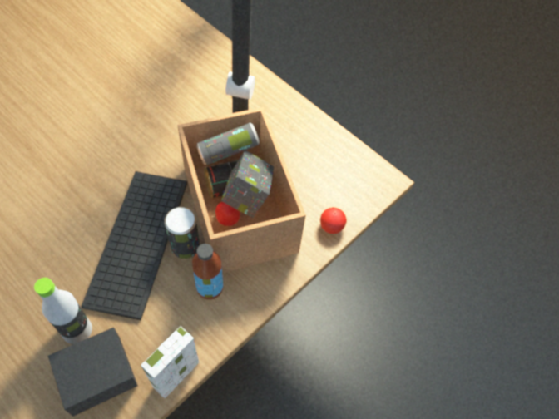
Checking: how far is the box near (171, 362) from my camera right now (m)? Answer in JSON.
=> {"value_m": 1.0}
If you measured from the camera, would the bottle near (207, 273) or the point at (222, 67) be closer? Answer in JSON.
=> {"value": "bottle near (207, 273)"}
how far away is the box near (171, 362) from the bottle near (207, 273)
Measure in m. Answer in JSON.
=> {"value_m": 0.2}
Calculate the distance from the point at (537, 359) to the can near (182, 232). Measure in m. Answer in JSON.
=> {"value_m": 1.5}
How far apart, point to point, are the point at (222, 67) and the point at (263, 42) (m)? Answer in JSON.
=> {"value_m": 1.3}
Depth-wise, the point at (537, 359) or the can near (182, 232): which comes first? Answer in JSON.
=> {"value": "can near (182, 232)"}
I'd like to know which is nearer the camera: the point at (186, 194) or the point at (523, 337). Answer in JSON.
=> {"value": "point at (186, 194)"}
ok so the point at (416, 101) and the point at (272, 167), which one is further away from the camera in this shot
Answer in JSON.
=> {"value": "point at (416, 101)"}
